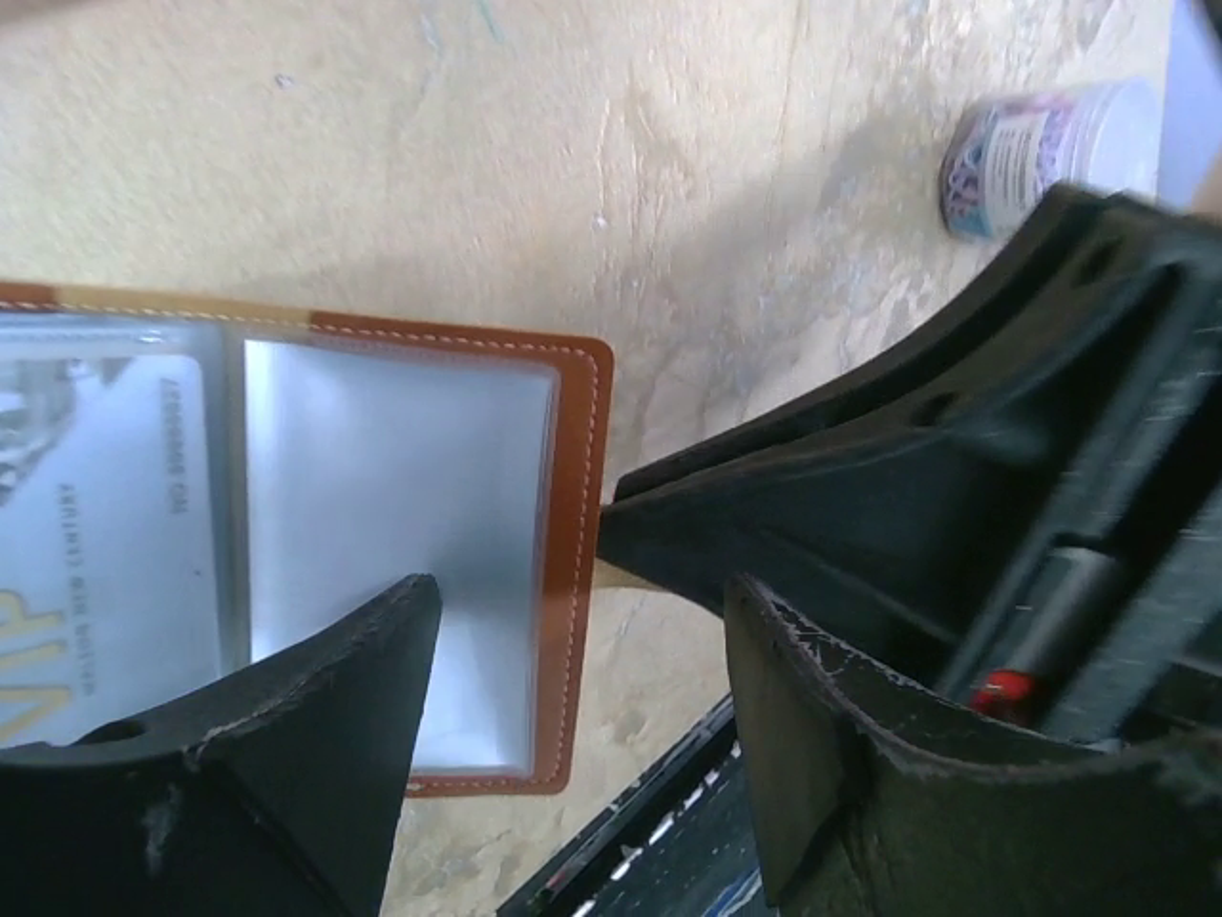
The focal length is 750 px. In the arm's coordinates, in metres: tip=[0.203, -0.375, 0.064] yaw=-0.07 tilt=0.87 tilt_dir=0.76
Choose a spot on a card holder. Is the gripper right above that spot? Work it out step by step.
Card holder: pixel (226, 472)
Spot straight below the gripper: (552, 575)
Offset right in the picture ≈ -0.054 m
Offset up in the picture ≈ 0.025 m
Picture right, in the arm's axes = (cos(yaw), sin(yaw)) = (cos(-0.07), sin(-0.07)) = (0.998, -0.070)
Picture up, in the arm's axes = (-sin(yaw), cos(yaw)) = (0.070, 0.998)
Move = offset right × picture right + offset up × picture up = -0.054 × (0.998, -0.070) + 0.025 × (0.070, 0.998) = (-0.052, 0.029) m
Goal = tip + move = (0.203, -0.375) + (-0.052, 0.029) = (0.151, -0.346) m
Distance to move = √((-0.052)² + 0.029²) = 0.060 m
Lined up (within 0.02 m)? 0.060 ≥ 0.02, so no
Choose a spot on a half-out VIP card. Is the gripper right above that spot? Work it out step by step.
Half-out VIP card: pixel (107, 549)
Spot straight below the gripper: (552, 575)
Offset right in the picture ≈ -0.073 m
Offset up in the picture ≈ 0.015 m
Picture right, in the arm's axes = (cos(yaw), sin(yaw)) = (cos(-0.07), sin(-0.07)) = (0.998, -0.070)
Picture up, in the arm's axes = (-sin(yaw), cos(yaw)) = (0.070, 0.998)
Move = offset right × picture right + offset up × picture up = -0.073 × (0.998, -0.070) + 0.015 × (0.070, 0.998) = (-0.072, 0.020) m
Goal = tip + move = (0.203, -0.375) + (-0.072, 0.020) = (0.131, -0.355) m
Distance to move = √((-0.072)² + 0.020²) = 0.075 m
Lined up (within 0.02 m)? 0.075 ≥ 0.02, so no
